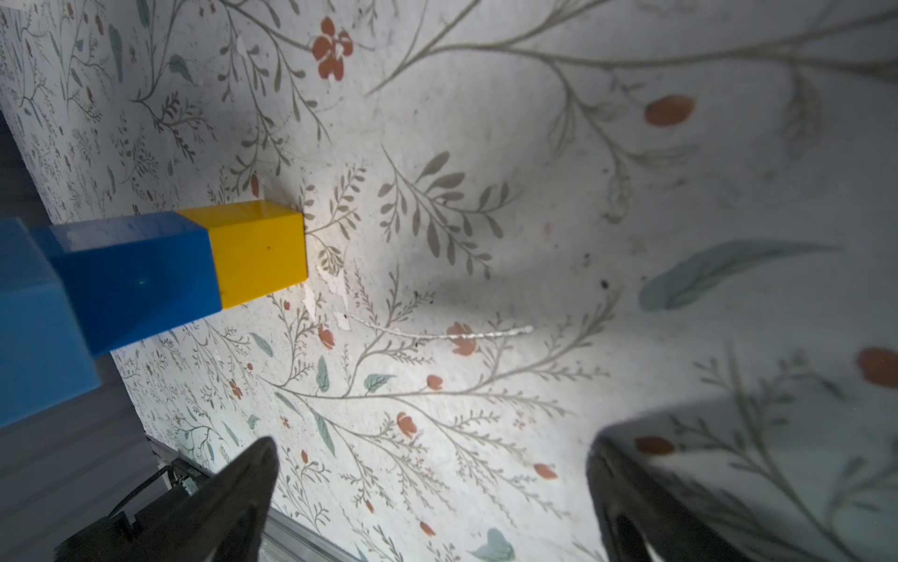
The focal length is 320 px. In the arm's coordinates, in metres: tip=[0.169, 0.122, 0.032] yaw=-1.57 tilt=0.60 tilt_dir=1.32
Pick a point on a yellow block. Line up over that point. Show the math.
Yellow block: pixel (257, 235)
Where the gripper would land: (477, 402)
Gap right in the image ≈ -0.093 m
Gap up in the image ≈ 0.051 m
Image right, in the arm's axes = (cos(yaw), sin(yaw)) = (cos(-1.57), sin(-1.57)) = (0.001, -1.000)
Image up, in the arm's axes = (-sin(yaw), cos(yaw)) = (1.000, 0.001)
Move = gap right × image right + gap up × image up = -0.093 × (0.001, -1.000) + 0.051 × (1.000, 0.001) = (0.051, 0.093) m
Target = tip + move = (0.169, 0.122) + (0.051, 0.093) = (0.220, 0.215) m
Length of the move = √(0.051² + 0.093²) = 0.106 m
Lined up before the move (within 0.02 m)? 0.106 ≥ 0.02, so no
